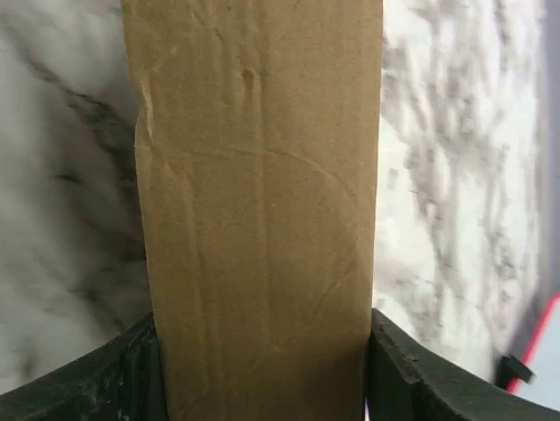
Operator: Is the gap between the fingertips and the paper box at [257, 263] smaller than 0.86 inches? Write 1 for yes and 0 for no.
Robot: 0
